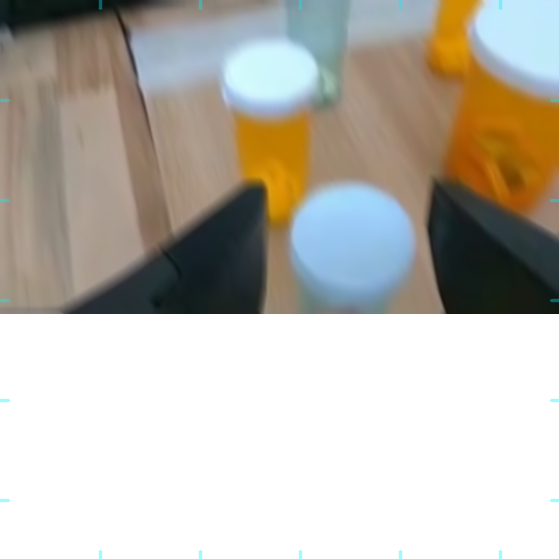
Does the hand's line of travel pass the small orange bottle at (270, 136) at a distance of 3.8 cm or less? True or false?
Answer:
True.
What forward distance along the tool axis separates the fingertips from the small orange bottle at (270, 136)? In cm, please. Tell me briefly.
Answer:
Close to 4.8 cm.
